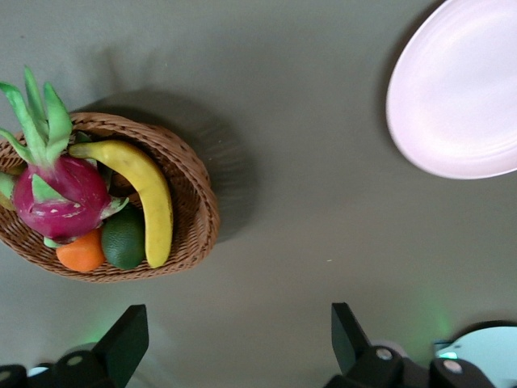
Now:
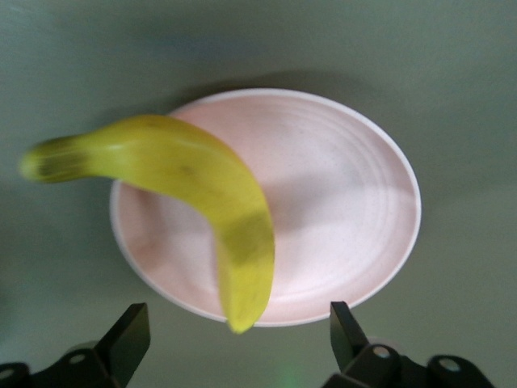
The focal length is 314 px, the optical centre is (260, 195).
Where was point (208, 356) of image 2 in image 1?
[399, 239]
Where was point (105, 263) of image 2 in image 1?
[345, 146]
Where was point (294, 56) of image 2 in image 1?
out of view
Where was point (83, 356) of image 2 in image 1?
on the gripper
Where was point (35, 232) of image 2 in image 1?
[303, 122]
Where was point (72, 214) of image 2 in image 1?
[336, 103]
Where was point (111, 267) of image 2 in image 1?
[348, 149]
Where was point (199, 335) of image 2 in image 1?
[398, 215]
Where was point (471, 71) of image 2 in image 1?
out of view
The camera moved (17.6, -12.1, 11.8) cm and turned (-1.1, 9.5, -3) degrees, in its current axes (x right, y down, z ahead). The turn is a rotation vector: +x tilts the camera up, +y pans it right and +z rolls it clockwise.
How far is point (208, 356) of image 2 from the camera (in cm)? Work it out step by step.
Same point in image 1: (399, 239)
Lens distortion: small
Corrected for the turn = (399, 239) rotated by (1.1, -9.5, 3) degrees = (338, 236)
Disparity in x = 338 − 208 = 130 px
Pixels from centre = 338 − 260 = 78 px
Depth = (focal length × move right − pixels from centre × move ahead) ÷ disparity = (314 × 17.6 − 78 × 11.8) ÷ 130 = (5526.4 − 920.4) ÷ 130 = 4606 ÷ 130 = 35.4 cm
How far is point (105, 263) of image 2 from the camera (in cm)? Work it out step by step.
Same point in image 1: (345, 146)
Lens distortion: small
Corrected for the turn = (345, 146) rotated by (1.1, -9.5, 3) degrees = (294, 144)
Disparity in x = 294 − 105 = 189 px
Pixels from centre = 294 − 260 = 34 px
Depth = (focal length × move right − pixels from centre × move ahead) ÷ disparity = (314 × 17.6 − 34 × 11.8) ÷ 189 = (5526.4 − 401.2) ÷ 189 = 5125.2 ÷ 189 = 27.1 cm
